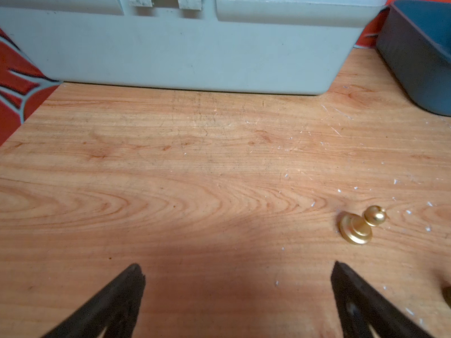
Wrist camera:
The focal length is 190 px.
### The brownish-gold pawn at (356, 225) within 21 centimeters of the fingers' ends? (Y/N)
Y

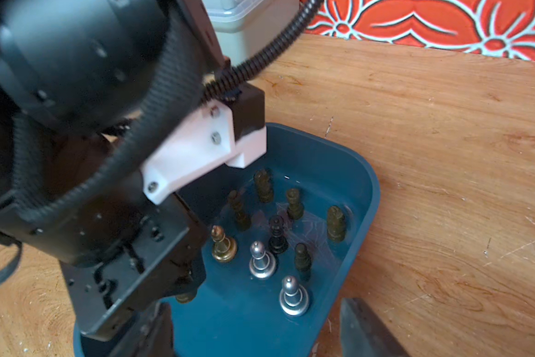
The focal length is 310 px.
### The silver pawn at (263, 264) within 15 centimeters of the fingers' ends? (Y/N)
N

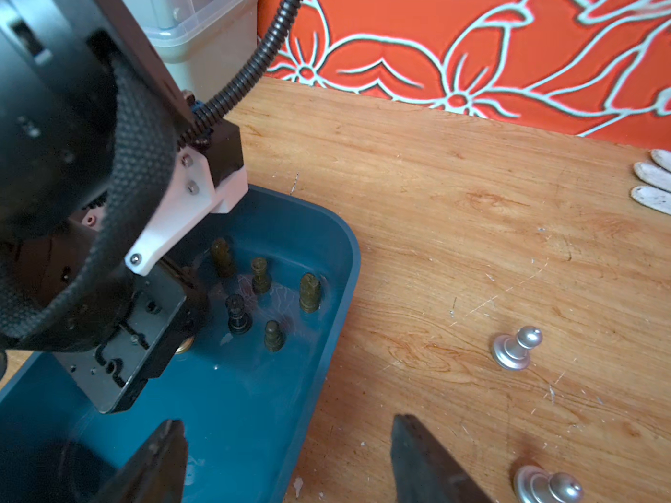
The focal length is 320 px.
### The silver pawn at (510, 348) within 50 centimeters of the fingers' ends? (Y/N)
Y

